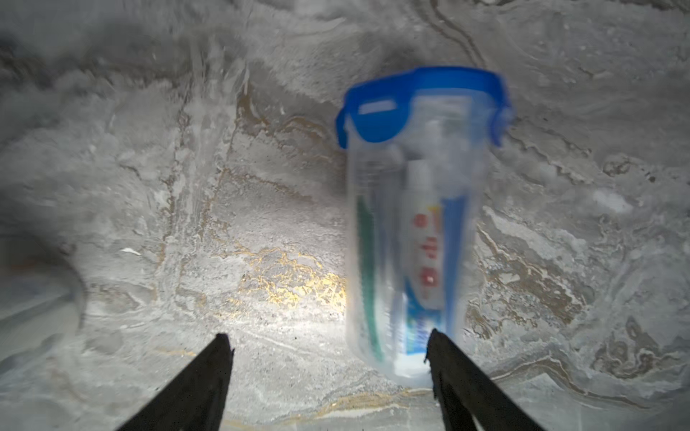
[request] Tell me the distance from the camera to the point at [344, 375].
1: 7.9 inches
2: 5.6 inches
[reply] 1
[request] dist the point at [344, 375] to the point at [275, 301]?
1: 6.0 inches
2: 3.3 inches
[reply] 2
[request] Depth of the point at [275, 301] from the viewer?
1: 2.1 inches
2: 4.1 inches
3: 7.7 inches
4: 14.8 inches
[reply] 3
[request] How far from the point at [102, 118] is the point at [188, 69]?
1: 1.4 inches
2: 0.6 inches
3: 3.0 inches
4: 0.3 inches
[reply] 3
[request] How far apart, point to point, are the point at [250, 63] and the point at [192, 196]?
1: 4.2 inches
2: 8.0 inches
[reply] 1
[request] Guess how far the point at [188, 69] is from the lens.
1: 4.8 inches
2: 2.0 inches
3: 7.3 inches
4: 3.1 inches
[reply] 3
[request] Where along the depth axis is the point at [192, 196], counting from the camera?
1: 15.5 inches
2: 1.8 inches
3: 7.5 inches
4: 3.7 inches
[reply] 3
